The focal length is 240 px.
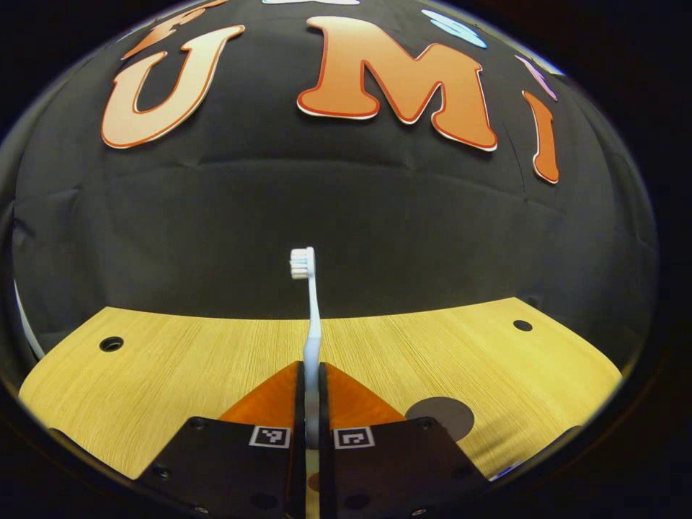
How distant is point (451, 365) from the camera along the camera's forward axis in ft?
1.07

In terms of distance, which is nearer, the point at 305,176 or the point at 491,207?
the point at 305,176

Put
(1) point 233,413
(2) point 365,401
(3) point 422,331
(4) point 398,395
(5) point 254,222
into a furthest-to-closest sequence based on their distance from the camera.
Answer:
(3) point 422,331 > (5) point 254,222 > (4) point 398,395 > (2) point 365,401 > (1) point 233,413

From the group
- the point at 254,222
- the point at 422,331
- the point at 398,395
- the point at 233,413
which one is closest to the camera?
the point at 233,413

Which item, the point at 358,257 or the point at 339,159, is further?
the point at 358,257

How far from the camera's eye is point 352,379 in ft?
0.38

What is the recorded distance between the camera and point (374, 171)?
337 millimetres

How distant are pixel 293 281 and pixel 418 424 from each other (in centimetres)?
35.9

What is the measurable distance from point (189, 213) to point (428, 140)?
421 mm

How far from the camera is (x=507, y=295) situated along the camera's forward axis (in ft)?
1.82

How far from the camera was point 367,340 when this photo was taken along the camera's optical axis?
0.40 meters

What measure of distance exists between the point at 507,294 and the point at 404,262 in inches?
16.08

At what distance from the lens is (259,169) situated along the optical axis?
0.30 m

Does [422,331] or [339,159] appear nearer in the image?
[339,159]

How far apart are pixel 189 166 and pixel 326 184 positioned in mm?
221

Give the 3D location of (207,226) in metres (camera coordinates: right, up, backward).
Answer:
(-0.223, 0.063, -0.322)

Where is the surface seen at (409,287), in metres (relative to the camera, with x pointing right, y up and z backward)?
(0.131, -0.063, -0.456)

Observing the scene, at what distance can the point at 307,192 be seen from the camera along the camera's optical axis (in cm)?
33.3

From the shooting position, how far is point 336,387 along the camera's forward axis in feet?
0.35

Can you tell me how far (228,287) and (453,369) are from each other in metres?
0.43

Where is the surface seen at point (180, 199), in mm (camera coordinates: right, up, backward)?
(-262, 115, -291)

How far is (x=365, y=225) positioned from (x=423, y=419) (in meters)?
0.34

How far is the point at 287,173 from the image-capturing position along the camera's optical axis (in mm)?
313
